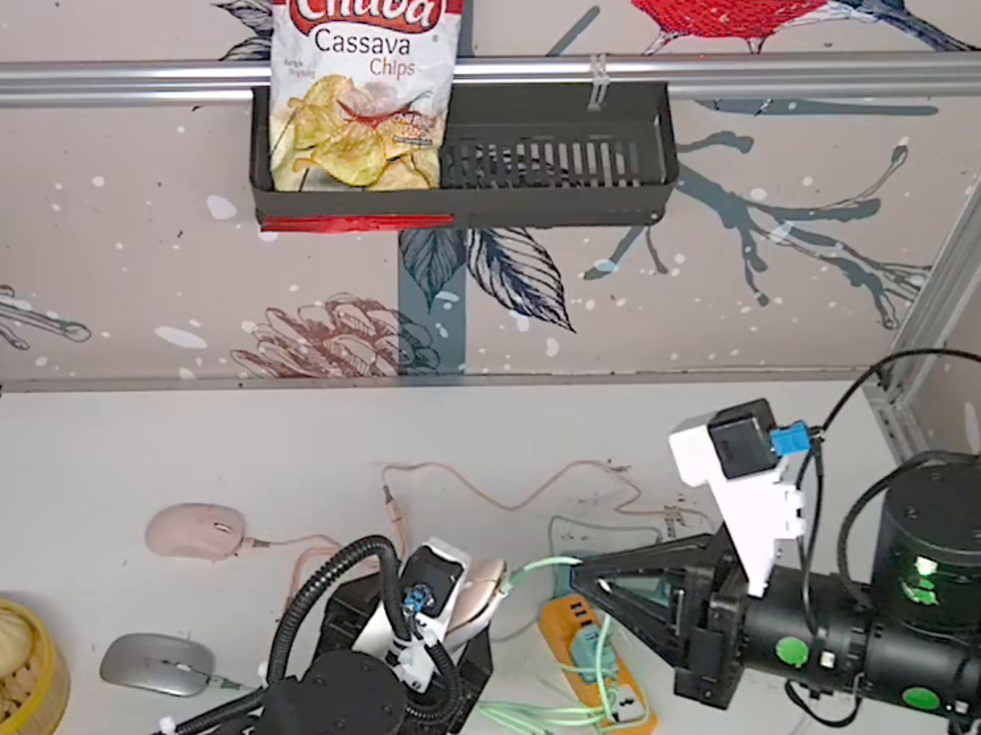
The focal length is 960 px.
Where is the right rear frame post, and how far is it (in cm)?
(942, 284), 114.3 cm
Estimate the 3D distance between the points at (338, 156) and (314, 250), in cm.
26.2
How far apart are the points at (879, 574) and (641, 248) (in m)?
0.773
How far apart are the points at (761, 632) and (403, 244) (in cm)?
76.2
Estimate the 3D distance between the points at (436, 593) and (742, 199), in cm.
74.9
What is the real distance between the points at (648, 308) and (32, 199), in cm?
74.5
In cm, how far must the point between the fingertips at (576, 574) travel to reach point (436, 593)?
8.2
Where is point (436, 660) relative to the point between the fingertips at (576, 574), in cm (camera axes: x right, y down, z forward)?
-8.2, 4.9, -0.3
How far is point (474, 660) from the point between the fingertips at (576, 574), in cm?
10.0
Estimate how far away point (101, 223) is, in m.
1.096
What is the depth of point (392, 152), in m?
0.877
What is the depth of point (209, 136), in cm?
102.4
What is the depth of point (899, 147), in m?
1.040
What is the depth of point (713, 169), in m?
1.057
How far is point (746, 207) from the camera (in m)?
1.100
